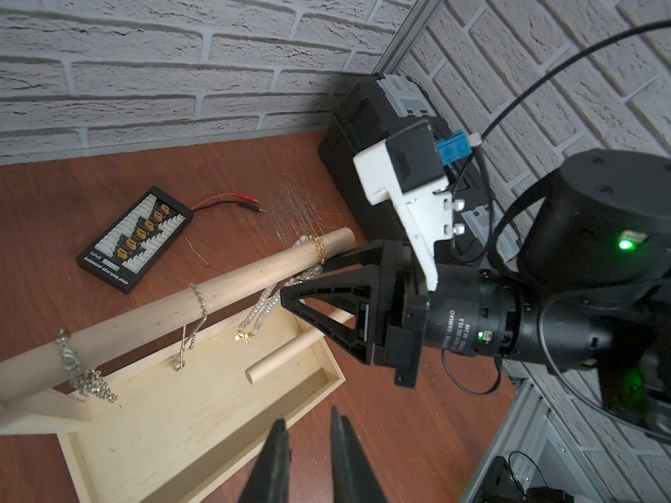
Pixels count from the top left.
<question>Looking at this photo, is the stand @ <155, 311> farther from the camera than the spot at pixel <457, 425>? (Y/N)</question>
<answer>N</answer>
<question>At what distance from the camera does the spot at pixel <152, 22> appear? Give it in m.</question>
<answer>about 0.361 m</answer>
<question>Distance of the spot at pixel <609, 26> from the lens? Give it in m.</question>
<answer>about 0.465 m</answer>
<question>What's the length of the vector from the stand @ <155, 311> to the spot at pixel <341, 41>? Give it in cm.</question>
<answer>about 60.2 cm</answer>
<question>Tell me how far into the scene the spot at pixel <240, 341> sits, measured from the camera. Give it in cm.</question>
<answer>about 39.8 cm</answer>
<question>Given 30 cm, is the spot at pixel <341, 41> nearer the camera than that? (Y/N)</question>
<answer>N</answer>
